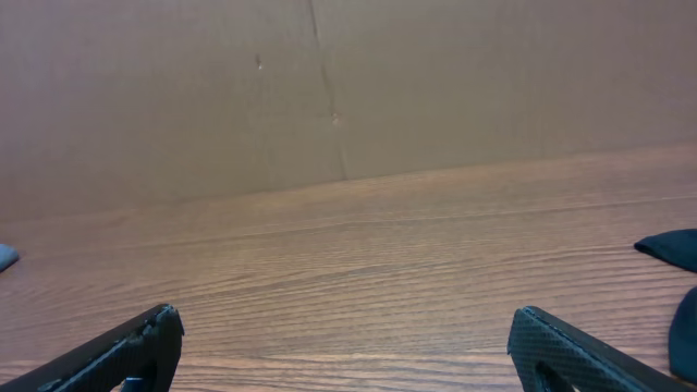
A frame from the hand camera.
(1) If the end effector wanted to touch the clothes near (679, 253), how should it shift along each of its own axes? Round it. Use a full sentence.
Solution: In gripper coordinates, the offset from the fingertips to the clothes near (679, 253) is 31 cm to the right, 11 cm down and 21 cm forward.
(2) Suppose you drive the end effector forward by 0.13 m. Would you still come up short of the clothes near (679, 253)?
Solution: yes
